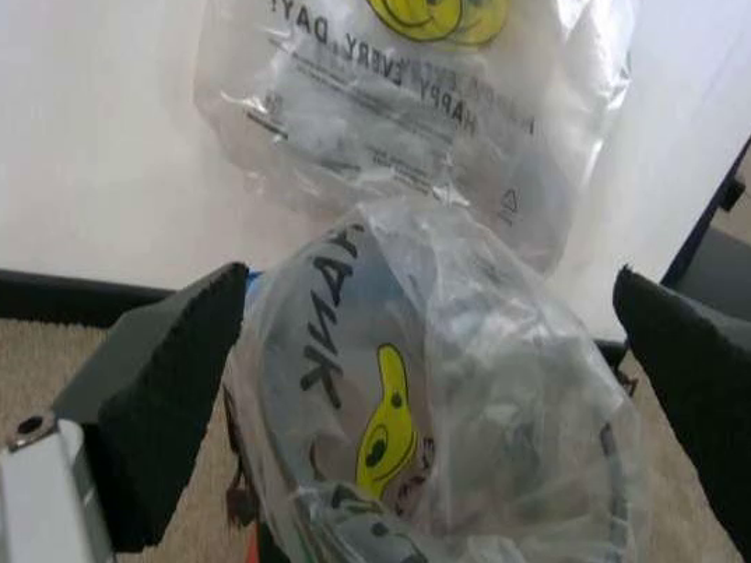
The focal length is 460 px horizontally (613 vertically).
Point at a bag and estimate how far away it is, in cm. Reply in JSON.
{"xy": [452, 71], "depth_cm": 44.0}
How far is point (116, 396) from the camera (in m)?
0.073
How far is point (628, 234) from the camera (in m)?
0.670
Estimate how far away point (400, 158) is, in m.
0.449
